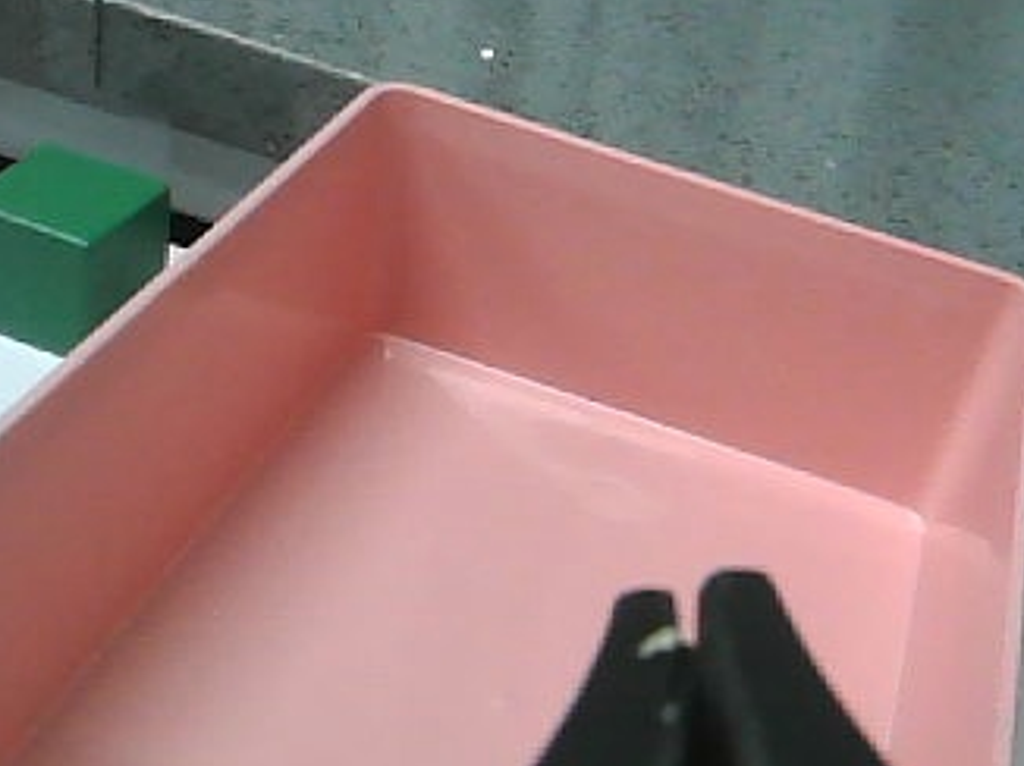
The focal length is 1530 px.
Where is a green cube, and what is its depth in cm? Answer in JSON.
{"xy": [67, 233], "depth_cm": 50.1}
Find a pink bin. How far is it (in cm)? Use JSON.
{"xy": [114, 751], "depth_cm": 39.4}
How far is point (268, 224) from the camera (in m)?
0.457
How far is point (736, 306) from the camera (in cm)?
52.6
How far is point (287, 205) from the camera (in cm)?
46.5
